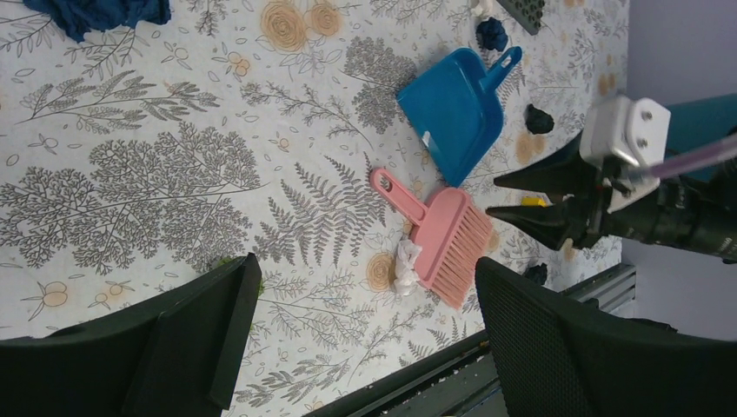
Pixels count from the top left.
Question: How far do I need to slide sideways to line up with the pink brush at <451, 234> (cm)? Roughly is fine.
Answer: 9 right

Question: Ignoring left-right and up-down, how far ahead of the fingers along the gripper's pointing direction is the pink brush at <451, 234> (cm)? Roughly is fine. Just the number.
Answer: 17

